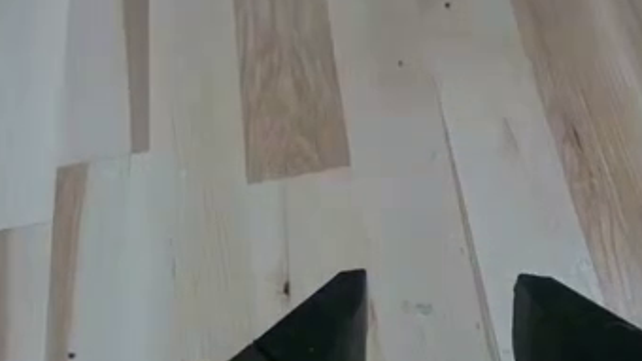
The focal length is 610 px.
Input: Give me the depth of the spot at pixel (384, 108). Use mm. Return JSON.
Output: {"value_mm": 276}
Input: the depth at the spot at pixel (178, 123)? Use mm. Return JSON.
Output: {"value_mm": 290}
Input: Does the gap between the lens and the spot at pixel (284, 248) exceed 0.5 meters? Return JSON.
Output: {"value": false}
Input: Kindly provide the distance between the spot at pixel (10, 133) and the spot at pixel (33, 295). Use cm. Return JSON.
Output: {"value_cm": 8.4}
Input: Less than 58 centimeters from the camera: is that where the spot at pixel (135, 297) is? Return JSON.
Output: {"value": true}
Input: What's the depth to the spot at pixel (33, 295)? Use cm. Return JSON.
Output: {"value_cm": 26.6}
